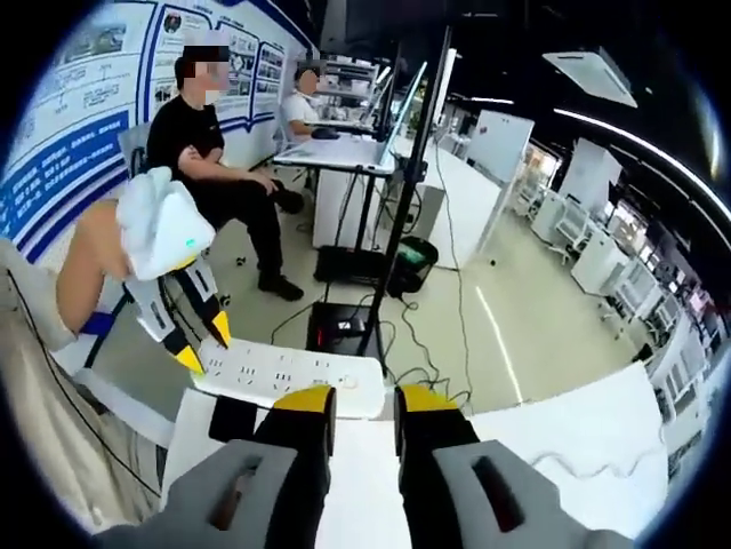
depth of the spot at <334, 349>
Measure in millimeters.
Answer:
1074 millimeters.
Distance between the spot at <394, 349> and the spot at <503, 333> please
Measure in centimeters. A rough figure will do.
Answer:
82 centimeters.
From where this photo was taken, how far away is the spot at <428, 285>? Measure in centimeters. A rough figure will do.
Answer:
166 centimeters.
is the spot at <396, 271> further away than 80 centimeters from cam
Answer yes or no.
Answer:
Yes.
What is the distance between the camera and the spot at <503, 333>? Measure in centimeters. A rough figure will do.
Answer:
142 centimeters.
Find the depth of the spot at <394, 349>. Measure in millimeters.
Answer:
1201 millimeters.
